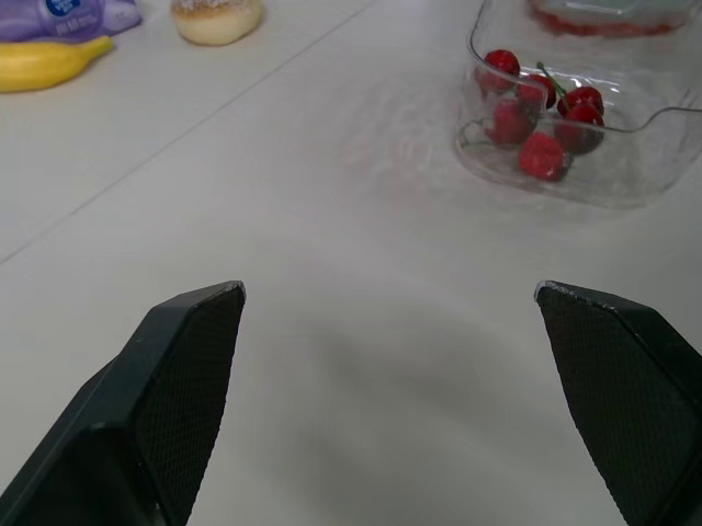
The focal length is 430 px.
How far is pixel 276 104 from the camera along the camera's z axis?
0.331 meters

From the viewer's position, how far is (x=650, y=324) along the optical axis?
71 millimetres

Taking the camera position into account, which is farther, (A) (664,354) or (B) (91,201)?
(B) (91,201)

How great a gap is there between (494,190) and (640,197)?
0.093 metres

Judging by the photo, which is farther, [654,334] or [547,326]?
[547,326]

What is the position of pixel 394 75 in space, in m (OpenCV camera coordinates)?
(0.033, -0.152, 0.353)

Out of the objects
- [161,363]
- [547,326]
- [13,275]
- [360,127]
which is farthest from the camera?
[360,127]

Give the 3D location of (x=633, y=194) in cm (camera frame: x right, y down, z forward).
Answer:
(17.8, -4.2, 27.3)

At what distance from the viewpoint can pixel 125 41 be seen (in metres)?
0.394

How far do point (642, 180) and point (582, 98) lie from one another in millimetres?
71

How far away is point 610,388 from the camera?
7.4 cm

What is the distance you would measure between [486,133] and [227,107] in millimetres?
192

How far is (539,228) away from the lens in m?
0.256

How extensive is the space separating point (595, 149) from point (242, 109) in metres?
0.246

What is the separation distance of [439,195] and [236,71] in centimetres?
21.2

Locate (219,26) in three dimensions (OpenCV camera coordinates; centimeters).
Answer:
(-12.0, -20.8, 38.1)

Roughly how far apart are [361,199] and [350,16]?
0.824ft

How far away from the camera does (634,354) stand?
2.68 inches

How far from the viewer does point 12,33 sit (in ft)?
1.126

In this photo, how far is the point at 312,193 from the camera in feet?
0.895

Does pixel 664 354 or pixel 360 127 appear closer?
pixel 664 354

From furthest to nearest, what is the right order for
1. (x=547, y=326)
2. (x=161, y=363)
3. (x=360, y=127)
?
(x=360, y=127) > (x=547, y=326) > (x=161, y=363)

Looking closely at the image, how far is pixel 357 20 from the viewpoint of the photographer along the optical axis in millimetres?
415
